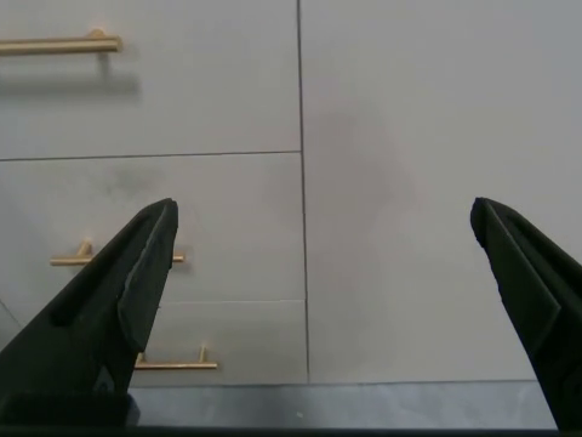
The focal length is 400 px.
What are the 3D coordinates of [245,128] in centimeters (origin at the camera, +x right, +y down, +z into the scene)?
(-4.0, -7.9, 34.5)

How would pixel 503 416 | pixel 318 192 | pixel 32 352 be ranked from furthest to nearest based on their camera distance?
pixel 503 416 > pixel 318 192 > pixel 32 352

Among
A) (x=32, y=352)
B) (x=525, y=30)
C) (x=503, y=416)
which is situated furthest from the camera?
(x=503, y=416)

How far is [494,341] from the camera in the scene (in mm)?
606

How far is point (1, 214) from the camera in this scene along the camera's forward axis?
16.47 inches

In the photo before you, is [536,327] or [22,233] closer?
[536,327]

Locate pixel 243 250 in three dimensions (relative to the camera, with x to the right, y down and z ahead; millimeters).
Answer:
(-54, 37, 452)

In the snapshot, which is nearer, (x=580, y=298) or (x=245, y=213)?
(x=580, y=298)

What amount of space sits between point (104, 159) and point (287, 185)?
0.568 feet

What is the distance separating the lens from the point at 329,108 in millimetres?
332

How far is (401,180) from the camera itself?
0.386 metres

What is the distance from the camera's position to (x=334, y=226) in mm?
429

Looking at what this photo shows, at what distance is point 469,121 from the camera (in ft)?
1.118

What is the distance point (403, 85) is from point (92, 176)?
29.8 centimetres

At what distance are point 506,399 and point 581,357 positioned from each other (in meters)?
0.767

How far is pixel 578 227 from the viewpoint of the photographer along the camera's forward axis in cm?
43.5

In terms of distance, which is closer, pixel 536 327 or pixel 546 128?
pixel 536 327

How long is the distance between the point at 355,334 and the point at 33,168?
0.453 meters

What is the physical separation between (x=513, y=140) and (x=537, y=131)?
21 millimetres

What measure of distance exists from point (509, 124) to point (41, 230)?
1.587ft

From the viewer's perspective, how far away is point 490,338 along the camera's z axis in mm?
598

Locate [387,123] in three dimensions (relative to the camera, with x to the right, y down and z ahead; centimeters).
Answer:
(8.4, -8.3, 34.2)

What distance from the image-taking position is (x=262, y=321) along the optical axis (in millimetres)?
548
